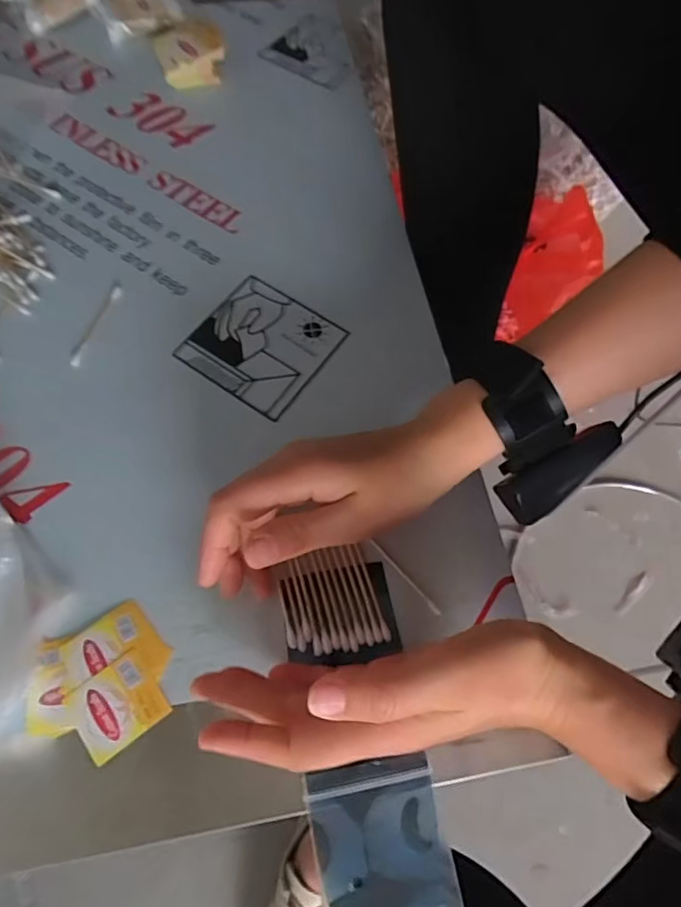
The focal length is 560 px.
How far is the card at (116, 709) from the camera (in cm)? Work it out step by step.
Endpoints: (75, 731), (165, 661)
Real span ≈ 5.9 cm
Apparent span = √((165 − 75)² + (731 − 661)²) = 114 px
Depth = focal length × real span ÷ apparent span = 560 × 5.9 ÷ 114 = 29.0 cm
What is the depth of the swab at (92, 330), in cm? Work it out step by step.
Endpoints: (120, 285), (70, 366)
Real span ≈ 6.7 cm
Apparent span = √((120 − 70)² + (366 − 285)²) = 95 px
Depth = focal length × real span ÷ apparent span = 560 × 6.7 ÷ 95 = 39.5 cm
